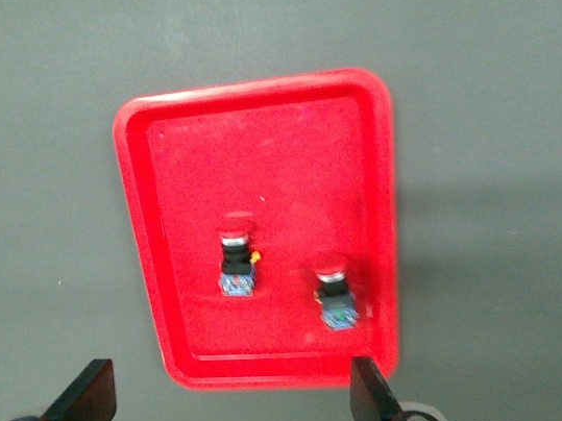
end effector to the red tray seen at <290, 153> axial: 259 millimeters
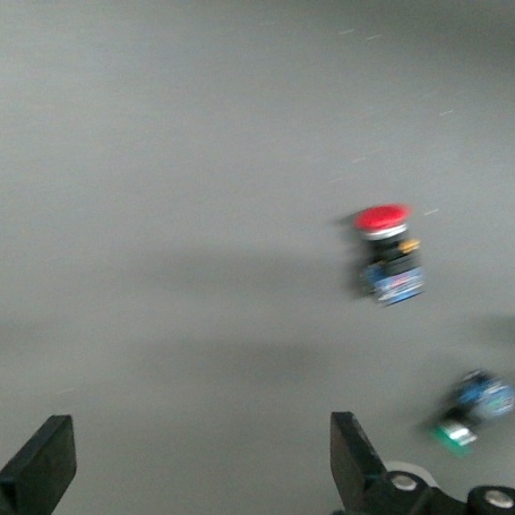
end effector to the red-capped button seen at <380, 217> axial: 198 millimeters
